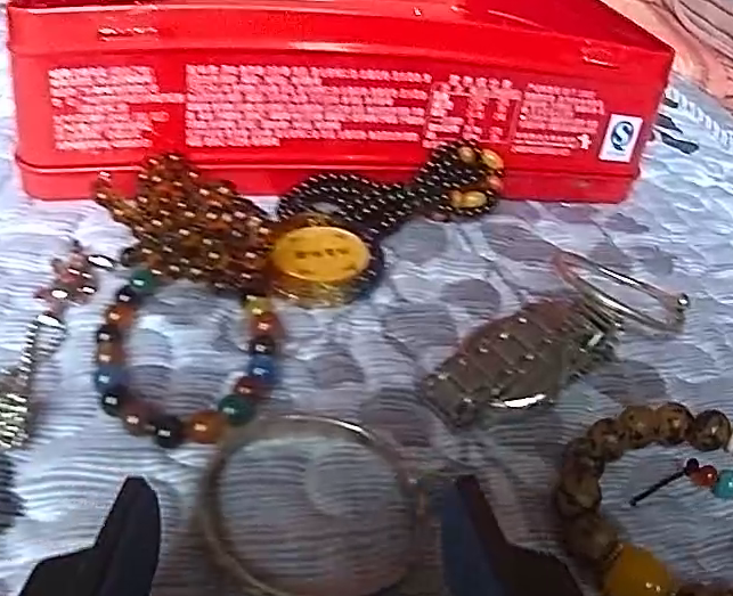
Operator: What's the camera depth reading for the point at x=318, y=92? A rough figure will do.
Robot: 22 cm
Operator: distance from camera to the point at x=382, y=25? A rough figure will do.
Robot: 21 cm
Operator: Is the point at x=729, y=17 further away from the camera than the point at x=543, y=369? Reply YES or NO.
Robot: YES
